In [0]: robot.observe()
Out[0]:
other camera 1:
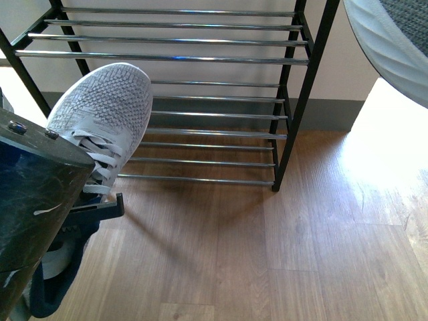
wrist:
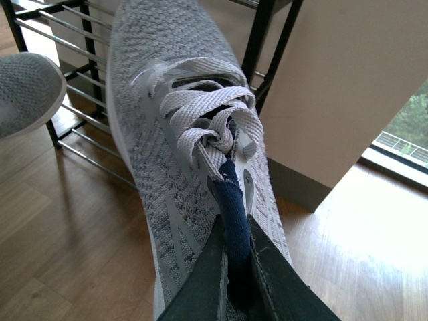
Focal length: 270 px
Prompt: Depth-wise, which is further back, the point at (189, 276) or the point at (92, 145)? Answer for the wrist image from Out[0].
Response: The point at (92, 145).

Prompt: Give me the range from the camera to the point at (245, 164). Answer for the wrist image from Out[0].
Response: 108 millimeters.

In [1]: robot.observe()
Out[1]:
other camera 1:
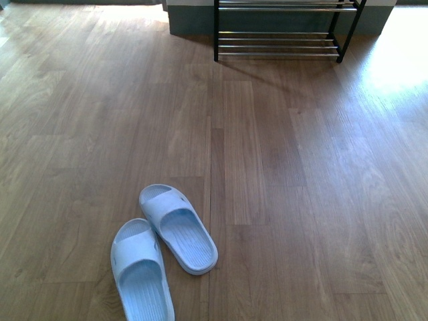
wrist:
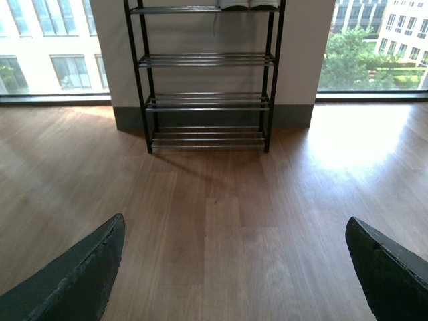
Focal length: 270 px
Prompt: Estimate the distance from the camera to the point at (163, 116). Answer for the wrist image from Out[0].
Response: 113 millimeters.

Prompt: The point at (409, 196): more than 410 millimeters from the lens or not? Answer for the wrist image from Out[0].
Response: Yes.

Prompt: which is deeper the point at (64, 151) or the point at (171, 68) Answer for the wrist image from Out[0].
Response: The point at (64, 151).

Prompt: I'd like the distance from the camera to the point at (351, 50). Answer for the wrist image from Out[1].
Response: 1508 millimeters.

